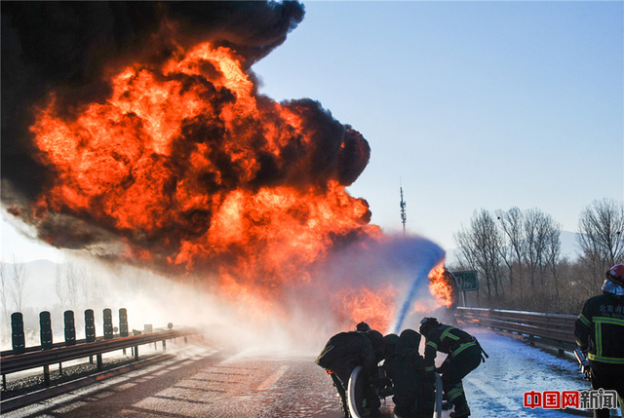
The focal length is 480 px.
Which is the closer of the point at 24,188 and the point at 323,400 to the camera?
the point at 323,400

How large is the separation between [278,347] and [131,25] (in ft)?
40.3

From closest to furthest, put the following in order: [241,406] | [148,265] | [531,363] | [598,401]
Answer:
[598,401], [241,406], [531,363], [148,265]

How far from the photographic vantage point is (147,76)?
1306 centimetres

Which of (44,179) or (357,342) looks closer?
(357,342)

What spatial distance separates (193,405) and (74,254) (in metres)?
9.08

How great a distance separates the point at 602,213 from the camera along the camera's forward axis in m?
51.7

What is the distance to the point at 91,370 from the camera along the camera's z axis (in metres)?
12.9

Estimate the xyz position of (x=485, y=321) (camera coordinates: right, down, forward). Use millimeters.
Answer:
(8637, 5595, 24141)

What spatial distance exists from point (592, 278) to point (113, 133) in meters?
52.0

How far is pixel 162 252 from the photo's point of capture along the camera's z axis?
50.0ft

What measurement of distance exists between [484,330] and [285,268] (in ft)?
34.6

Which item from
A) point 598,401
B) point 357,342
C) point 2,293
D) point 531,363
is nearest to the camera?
point 598,401

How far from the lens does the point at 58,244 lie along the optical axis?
1363 cm

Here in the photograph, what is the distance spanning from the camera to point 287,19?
15.9 m

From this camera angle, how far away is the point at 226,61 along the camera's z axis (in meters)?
15.0

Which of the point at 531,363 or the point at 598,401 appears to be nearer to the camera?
the point at 598,401

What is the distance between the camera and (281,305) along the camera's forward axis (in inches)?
722

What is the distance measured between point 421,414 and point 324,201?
1236 cm

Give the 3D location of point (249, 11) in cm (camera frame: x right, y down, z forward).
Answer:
(-184, -580, 1417)

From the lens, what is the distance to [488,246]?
206 ft

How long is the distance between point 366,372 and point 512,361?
6833mm

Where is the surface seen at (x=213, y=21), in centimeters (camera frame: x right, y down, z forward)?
(-281, -531, 1373)
